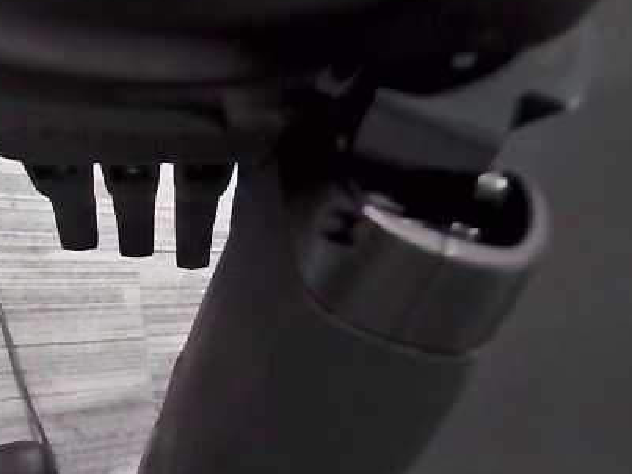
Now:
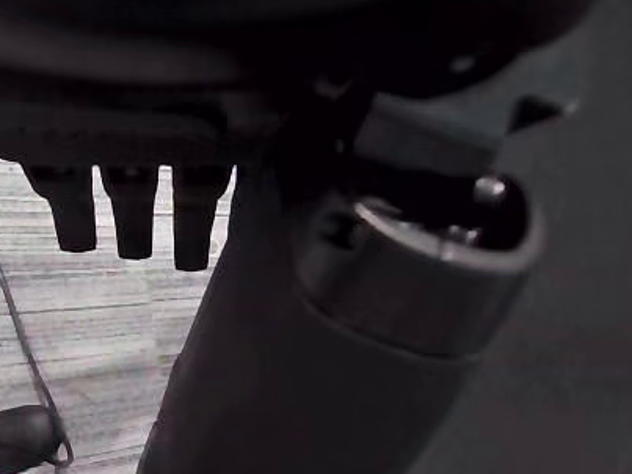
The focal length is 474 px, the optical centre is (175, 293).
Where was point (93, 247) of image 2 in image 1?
on the gripper
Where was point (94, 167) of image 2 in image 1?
on the gripper
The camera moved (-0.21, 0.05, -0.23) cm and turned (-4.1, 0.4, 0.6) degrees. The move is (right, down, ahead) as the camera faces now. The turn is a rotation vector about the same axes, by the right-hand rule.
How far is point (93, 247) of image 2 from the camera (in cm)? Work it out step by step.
Match in image 1: it moves with the camera, so can't triangulate
Depth by eye ≈ 6.2 cm
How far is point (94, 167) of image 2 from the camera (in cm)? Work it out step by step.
Match in image 1: it moves with the camera, so can't triangulate
Depth by eye ≈ 6.4 cm
